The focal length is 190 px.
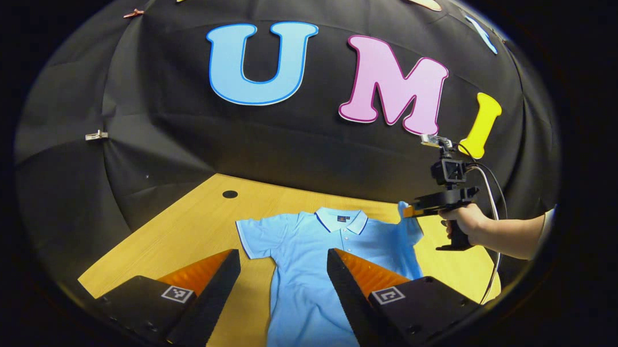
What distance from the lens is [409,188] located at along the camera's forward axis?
620 mm

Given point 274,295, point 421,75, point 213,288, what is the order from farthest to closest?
1. point 421,75
2. point 274,295
3. point 213,288

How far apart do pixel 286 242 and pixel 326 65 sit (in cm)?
52.4

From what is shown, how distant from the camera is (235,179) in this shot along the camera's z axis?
673 mm

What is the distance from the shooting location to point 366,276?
0.10 metres

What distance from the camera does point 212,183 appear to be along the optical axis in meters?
0.61

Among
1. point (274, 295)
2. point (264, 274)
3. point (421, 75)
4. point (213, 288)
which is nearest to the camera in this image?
point (213, 288)

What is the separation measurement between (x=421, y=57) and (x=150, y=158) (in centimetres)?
101.3

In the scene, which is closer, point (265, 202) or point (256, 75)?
point (256, 75)

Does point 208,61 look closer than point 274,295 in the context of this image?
No

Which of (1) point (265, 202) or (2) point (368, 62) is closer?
(2) point (368, 62)

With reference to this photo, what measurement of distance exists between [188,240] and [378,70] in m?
0.70

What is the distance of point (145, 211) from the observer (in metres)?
0.50

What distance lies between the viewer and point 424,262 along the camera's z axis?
0.36m

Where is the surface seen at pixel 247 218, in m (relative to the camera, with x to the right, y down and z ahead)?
(-0.167, 0.142, 0.473)

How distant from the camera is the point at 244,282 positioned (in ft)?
0.92

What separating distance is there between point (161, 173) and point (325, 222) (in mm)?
642

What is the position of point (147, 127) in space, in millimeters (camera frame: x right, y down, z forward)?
(-606, -198, 480)

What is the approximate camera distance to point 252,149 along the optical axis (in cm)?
58.1

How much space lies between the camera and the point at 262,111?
49.2 centimetres

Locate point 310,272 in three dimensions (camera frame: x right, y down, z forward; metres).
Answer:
(0.009, 0.227, 0.325)

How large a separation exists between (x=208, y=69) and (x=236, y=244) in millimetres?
564

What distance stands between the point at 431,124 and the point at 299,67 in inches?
17.42
